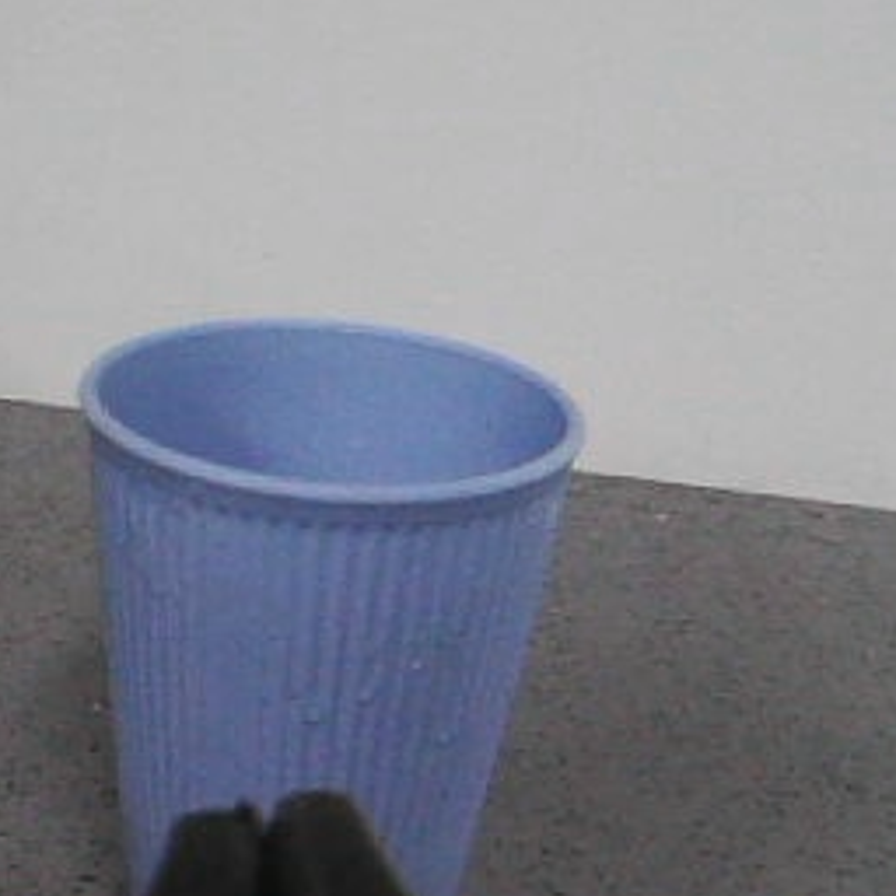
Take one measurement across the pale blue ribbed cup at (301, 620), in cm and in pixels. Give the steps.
True size ≈ 6.8 cm
Endpoints: (105, 607), (531, 636)
Size in pixels = √((531 - 105)² + (636 - 607)²) = 427 px
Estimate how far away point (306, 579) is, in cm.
24.5
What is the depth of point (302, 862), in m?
0.101
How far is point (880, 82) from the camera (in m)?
0.503
